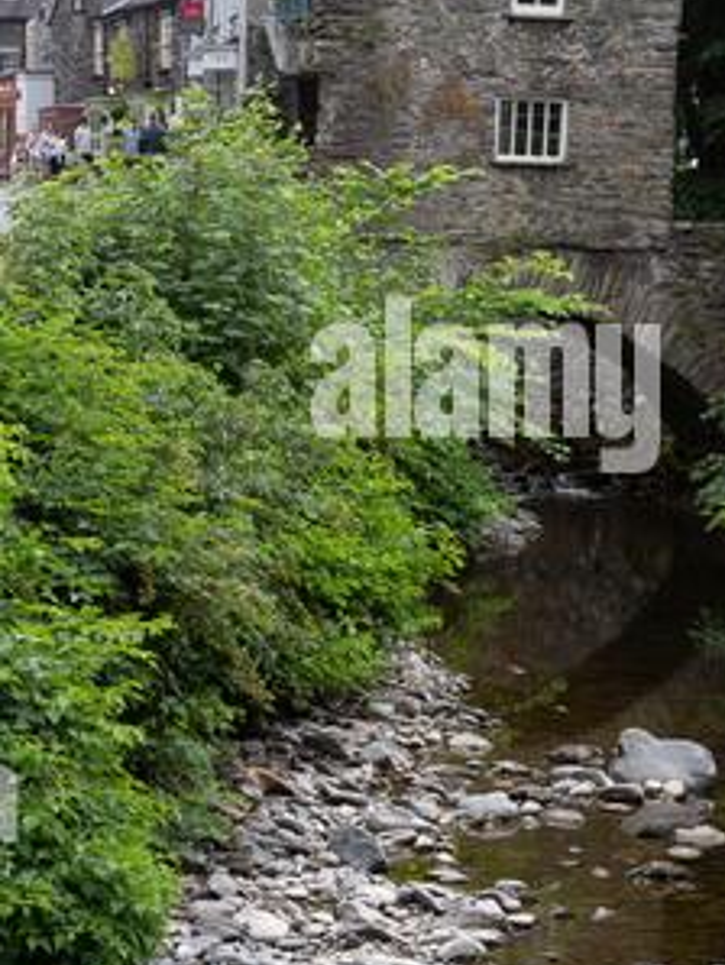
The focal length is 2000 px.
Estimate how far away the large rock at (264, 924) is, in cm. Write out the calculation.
Opposite edges: (239, 919), (289, 933)
Actual span ~ 25.1 cm
Span in the image = sqrt((289 - 239)**2 + (933 - 919)**2) = 52 px
Distance = focal length * actual span / span in the image = 2000 * 25.1 / 52 = 965.4 cm
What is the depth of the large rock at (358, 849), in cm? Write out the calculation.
Opposite edges: (330, 838), (386, 861)
Actual span ~ 33.4 cm
Span in the image = sqrt((386 - 330)**2 + (861 - 838)**2) = 61 px
Distance = focal length * actual span / span in the image = 2000 * 33.4 / 61 = 1095.1 cm
